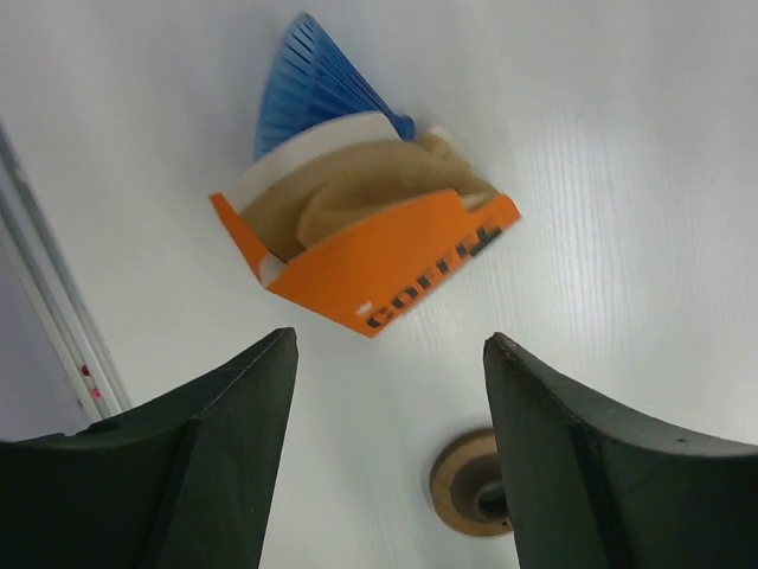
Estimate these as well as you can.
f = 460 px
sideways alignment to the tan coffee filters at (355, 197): 0.7 inches to the left
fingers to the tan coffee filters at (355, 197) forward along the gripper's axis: 4.4 inches
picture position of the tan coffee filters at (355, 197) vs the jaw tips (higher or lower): higher
